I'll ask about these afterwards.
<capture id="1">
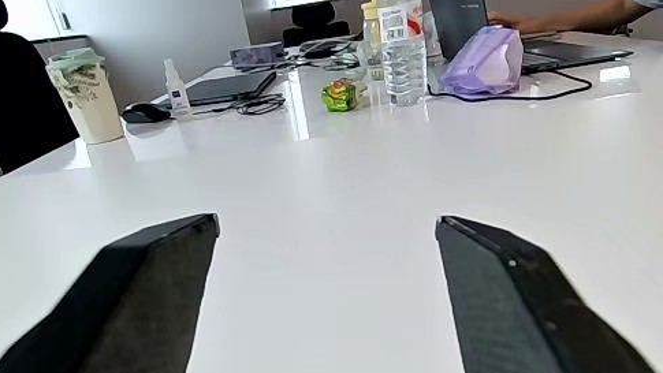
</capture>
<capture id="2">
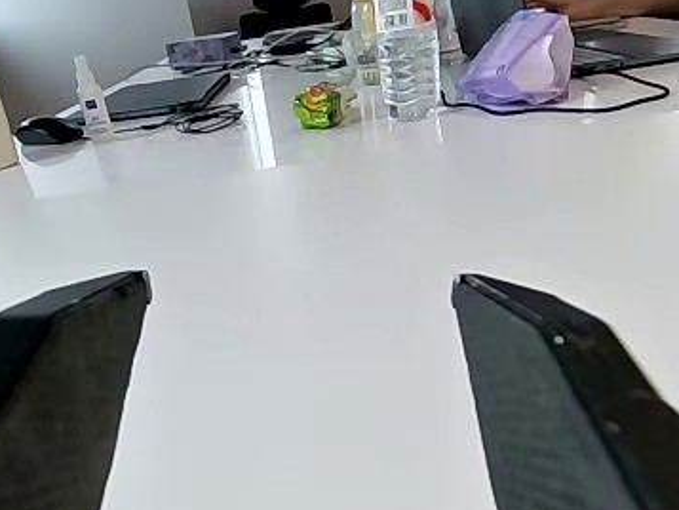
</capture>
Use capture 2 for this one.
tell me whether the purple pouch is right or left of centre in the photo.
right
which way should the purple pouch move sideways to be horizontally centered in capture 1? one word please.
left
